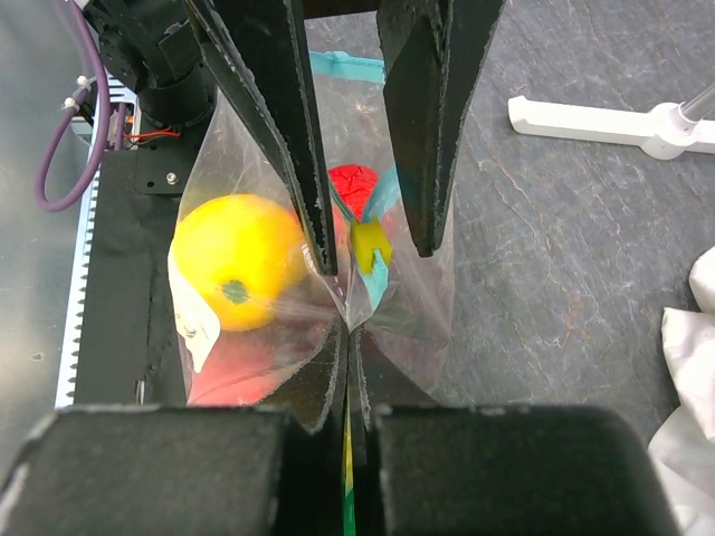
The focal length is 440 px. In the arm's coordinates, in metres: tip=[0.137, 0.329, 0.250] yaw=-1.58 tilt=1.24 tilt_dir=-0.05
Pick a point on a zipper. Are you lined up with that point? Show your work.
Zipper: at (381, 192)
Where the gripper would land, going straight down: (349, 329)
Error right in the image ~ 0.011 m
Error up in the image ~ 0.047 m
Image right, in the arm's axes = (cos(yaw), sin(yaw)) = (cos(-1.58), sin(-1.58)) = (-0.009, -1.000)
Image up, in the arm's axes = (-sin(yaw), cos(yaw)) = (1.000, -0.009)
Move = error right * image right + error up * image up = 0.011 * (-0.009, -1.000) + 0.047 * (1.000, -0.009) = (0.047, -0.011) m
Goal = tip + move = (0.137, 0.329) + (0.047, -0.011) = (0.184, 0.318) m
Length of the move = sqrt(0.047**2 + (-0.011)**2) = 0.048 m
Lined up (within 0.02 m)? 0.048 >= 0.02, so no
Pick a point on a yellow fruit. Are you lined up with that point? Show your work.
Yellow fruit: at (238, 276)
Where the gripper would land, going straight down: (349, 329)
Error right in the image ~ -0.051 m
Error up in the image ~ 0.046 m
Image right, in the arm's axes = (cos(yaw), sin(yaw)) = (cos(-1.58), sin(-1.58)) = (-0.009, -1.000)
Image up, in the arm's axes = (-sin(yaw), cos(yaw)) = (1.000, -0.009)
Move = error right * image right + error up * image up = -0.051 * (-0.009, -1.000) + 0.046 * (1.000, -0.009) = (0.046, 0.051) m
Goal = tip + move = (0.137, 0.329) + (0.046, 0.051) = (0.183, 0.380) m
Length of the move = sqrt(0.046**2 + 0.051**2) = 0.069 m
Lined up (within 0.02 m)? 0.069 >= 0.02, so no
